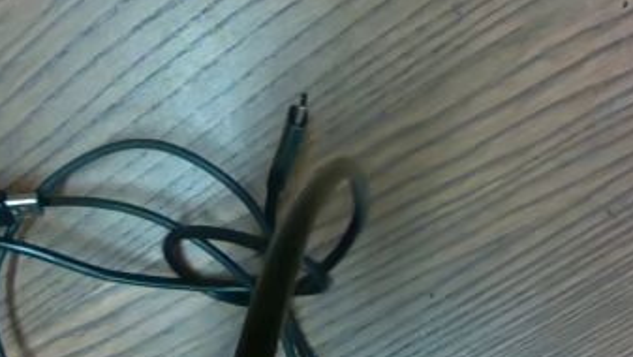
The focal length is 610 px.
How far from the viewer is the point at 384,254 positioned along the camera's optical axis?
0.266m

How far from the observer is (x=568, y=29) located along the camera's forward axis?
0.261 m

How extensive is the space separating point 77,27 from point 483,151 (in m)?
0.175

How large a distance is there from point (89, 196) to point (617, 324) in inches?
9.19

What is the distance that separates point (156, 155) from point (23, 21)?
0.256 feet

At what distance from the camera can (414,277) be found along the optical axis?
26.8 centimetres

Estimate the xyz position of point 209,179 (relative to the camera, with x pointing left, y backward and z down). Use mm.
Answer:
(46, -256, 0)

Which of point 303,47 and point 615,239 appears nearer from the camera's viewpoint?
point 303,47

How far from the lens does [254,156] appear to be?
10.08 inches

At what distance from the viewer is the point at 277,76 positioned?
0.253 m

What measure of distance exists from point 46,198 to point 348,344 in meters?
0.147

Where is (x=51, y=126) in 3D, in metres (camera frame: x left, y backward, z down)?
(0.112, -0.247, -0.022)

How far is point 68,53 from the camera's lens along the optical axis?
244 millimetres

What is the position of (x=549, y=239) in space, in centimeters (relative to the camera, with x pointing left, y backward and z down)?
(-9.6, -27.1, 2.6)

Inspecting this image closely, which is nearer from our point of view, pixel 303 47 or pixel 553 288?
pixel 303 47

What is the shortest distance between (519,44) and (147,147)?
0.157 metres

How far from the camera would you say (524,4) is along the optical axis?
25.9 centimetres

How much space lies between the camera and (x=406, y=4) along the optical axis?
254mm

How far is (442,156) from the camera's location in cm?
26.3

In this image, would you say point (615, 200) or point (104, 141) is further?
point (615, 200)

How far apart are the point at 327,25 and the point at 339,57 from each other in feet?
0.044
